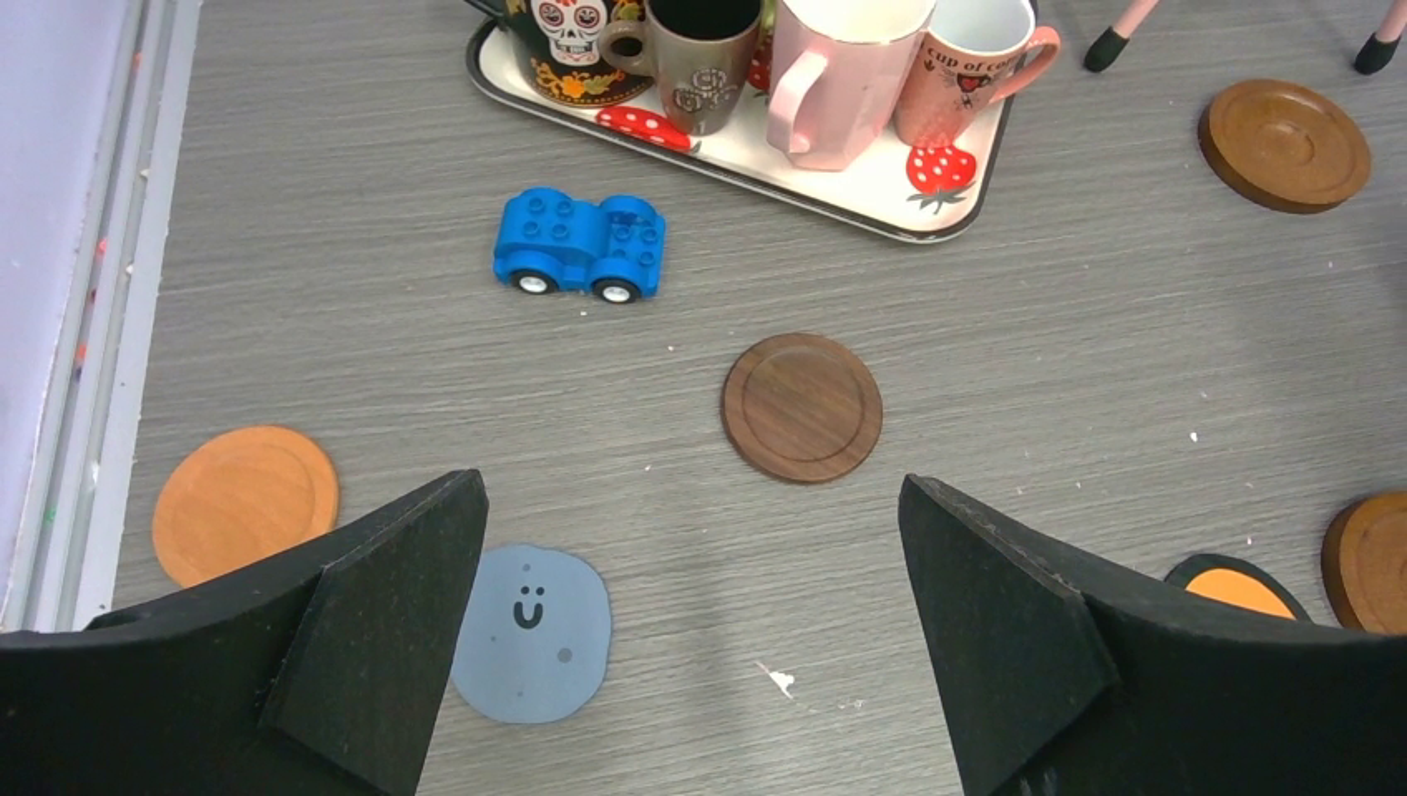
The glossy brown coaster at pixel x=803, y=410 measures 8.9 centimetres across.
The camera sees the blue coaster at pixel x=535, y=630 at a depth of 35.1 centimetres.
Of the plain orange coaster at pixel x=246, y=501 and the strawberry tray at pixel x=911, y=191, the shallower in depth is the plain orange coaster.
